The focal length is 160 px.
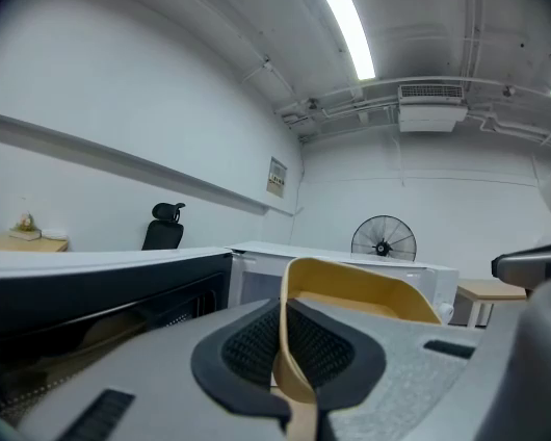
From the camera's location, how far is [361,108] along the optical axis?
2.047m

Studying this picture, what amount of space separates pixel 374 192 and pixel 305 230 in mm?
1372

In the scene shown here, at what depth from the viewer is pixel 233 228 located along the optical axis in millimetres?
2048

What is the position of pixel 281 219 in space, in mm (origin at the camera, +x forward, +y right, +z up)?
(2779, 101, 10)

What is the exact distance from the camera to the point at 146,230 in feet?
3.966

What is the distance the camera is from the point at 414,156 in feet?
6.319

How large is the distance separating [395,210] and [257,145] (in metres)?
2.298

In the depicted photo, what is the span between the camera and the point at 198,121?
139.8 centimetres

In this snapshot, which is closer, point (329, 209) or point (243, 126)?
point (243, 126)

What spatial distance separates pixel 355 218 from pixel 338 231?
34.5 centimetres

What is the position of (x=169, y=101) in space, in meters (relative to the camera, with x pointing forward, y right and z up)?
(1.125, -1.008, 1.129)

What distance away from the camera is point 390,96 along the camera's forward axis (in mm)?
1635

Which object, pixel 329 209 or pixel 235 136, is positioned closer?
pixel 235 136

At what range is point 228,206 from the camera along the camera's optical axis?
196.0 cm

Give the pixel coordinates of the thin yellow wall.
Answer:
[367, 292]

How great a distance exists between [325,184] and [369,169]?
82.3 cm

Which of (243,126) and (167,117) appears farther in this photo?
(243,126)

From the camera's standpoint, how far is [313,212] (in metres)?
2.829
